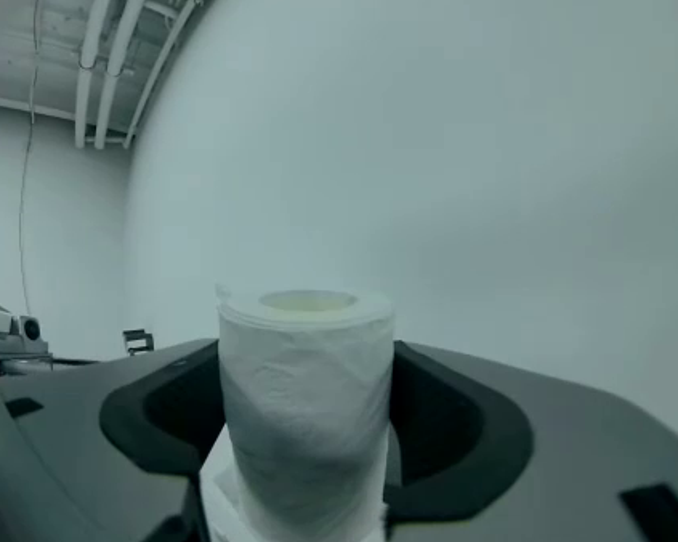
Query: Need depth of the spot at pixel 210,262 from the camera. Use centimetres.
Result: About 48.3 cm.
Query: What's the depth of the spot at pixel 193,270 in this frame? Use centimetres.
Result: About 55.1 cm.
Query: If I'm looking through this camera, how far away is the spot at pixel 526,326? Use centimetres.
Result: About 17.4 cm.
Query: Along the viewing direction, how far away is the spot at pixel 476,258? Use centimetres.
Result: About 19.5 cm.
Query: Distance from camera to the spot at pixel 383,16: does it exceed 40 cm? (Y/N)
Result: N.
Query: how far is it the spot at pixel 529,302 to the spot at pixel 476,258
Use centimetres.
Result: About 5.6 cm.
